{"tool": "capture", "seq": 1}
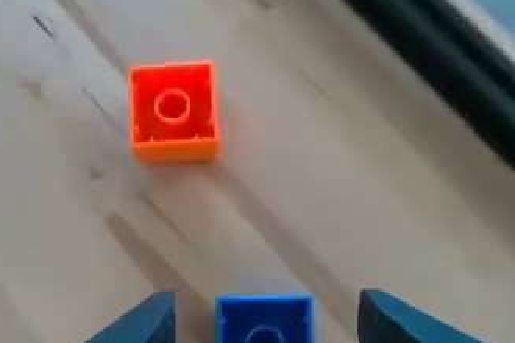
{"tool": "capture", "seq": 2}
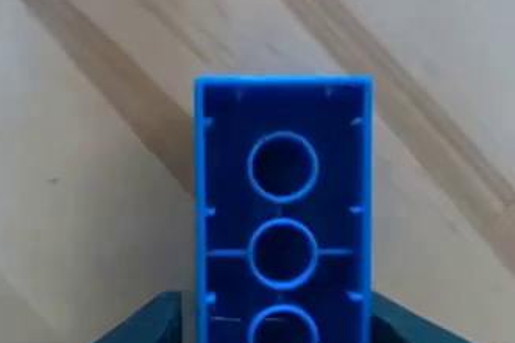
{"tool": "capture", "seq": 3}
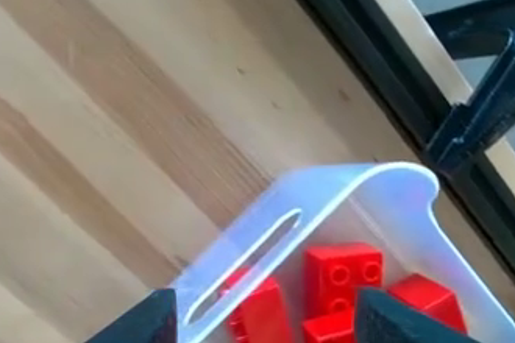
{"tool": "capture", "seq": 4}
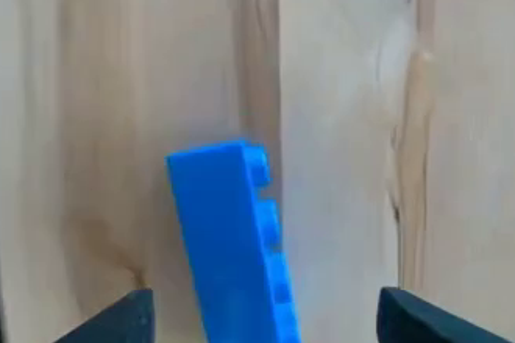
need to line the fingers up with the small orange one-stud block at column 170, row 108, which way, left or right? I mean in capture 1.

left

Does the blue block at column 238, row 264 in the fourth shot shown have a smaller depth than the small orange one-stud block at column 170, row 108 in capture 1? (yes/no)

yes

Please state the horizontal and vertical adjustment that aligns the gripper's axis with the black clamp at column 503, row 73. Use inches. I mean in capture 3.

4.5 right and 1.5 up

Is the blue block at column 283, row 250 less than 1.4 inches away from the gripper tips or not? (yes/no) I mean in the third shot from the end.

yes

